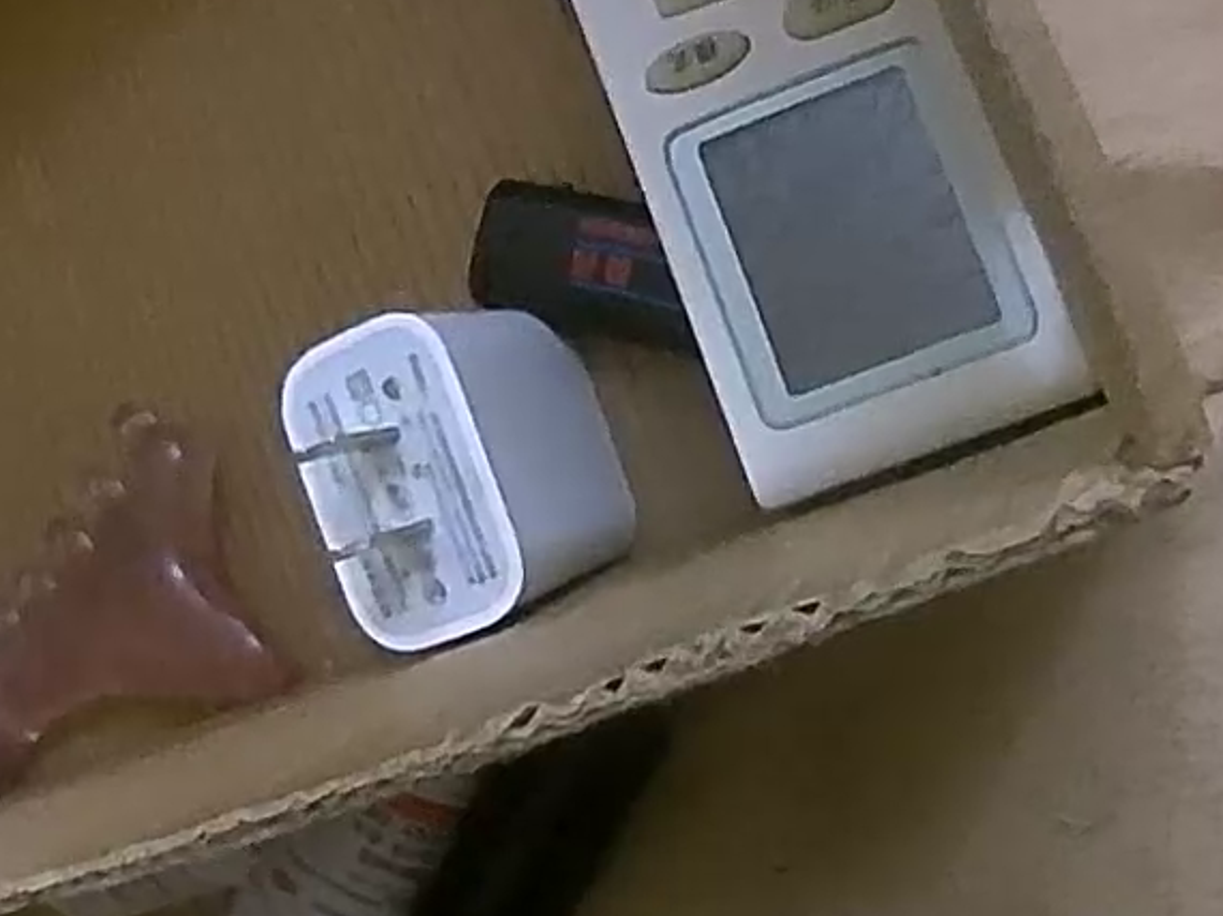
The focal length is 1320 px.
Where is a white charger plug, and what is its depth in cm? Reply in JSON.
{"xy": [458, 481], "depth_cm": 16.2}
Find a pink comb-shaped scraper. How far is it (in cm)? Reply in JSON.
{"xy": [136, 588], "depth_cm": 22.2}
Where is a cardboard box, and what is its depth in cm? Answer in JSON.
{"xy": [865, 588], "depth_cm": 9.0}
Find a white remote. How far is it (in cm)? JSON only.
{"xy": [779, 52], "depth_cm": 15.2}
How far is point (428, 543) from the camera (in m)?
0.166
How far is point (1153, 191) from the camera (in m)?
0.165
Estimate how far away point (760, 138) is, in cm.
15.4
